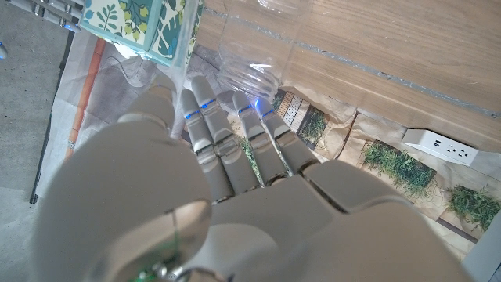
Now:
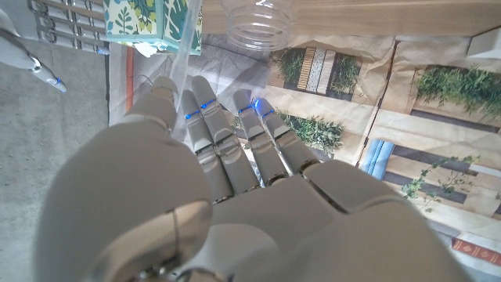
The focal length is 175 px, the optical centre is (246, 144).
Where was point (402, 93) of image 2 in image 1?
[354, 156]
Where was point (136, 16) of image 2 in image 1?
[124, 19]
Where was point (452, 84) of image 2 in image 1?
[389, 160]
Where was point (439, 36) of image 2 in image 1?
[386, 119]
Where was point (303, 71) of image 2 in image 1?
[279, 111]
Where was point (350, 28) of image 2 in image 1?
[325, 89]
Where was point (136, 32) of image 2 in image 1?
[119, 34]
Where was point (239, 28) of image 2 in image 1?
[230, 78]
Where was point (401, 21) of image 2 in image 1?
[363, 100]
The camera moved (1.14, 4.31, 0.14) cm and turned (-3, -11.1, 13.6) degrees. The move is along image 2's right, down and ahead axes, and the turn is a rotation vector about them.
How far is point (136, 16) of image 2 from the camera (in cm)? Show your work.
In image 1: (124, 19)
Lens distortion: small, but non-square pixels can throw off triangulation
Depth by eye ≈ 26.0 cm
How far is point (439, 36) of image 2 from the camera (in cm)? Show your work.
In image 1: (386, 119)
Lens distortion: small, but non-square pixels can throw off triangulation
Depth by eye ≈ 45.4 cm
